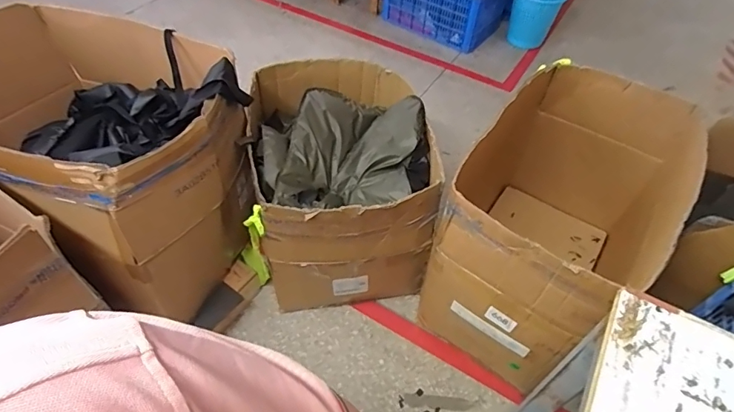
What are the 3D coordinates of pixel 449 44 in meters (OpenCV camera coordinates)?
(0.425, -0.829, 2.261)

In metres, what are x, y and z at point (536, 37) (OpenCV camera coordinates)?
(0.866, -0.862, 2.249)

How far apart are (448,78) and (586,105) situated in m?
0.94

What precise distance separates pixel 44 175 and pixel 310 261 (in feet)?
1.91

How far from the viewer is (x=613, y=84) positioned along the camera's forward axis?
1216 millimetres

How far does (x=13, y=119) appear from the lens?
1.18 m

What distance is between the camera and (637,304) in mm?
595

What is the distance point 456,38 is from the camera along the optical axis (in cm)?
224.6

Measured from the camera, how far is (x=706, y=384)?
0.53 m

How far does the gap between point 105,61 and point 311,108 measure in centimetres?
56.3

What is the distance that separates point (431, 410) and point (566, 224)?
79.1 cm

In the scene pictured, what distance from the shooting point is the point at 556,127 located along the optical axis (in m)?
1.39

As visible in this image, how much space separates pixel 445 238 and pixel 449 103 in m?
1.18

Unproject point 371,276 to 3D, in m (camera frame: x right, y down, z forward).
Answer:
(0.011, 0.194, 1.220)

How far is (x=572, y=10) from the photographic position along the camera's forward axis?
99.24 inches

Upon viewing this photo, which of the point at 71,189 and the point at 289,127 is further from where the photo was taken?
the point at 289,127

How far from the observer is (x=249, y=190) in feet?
3.98

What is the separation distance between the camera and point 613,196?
1398 millimetres

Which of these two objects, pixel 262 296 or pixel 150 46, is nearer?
pixel 150 46

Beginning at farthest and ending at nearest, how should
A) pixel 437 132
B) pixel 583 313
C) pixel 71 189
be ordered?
1. pixel 437 132
2. pixel 583 313
3. pixel 71 189

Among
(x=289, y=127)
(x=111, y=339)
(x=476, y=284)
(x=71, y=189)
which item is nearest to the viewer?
(x=111, y=339)

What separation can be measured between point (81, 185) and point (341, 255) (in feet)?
1.90

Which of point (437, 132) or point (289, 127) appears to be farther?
point (437, 132)
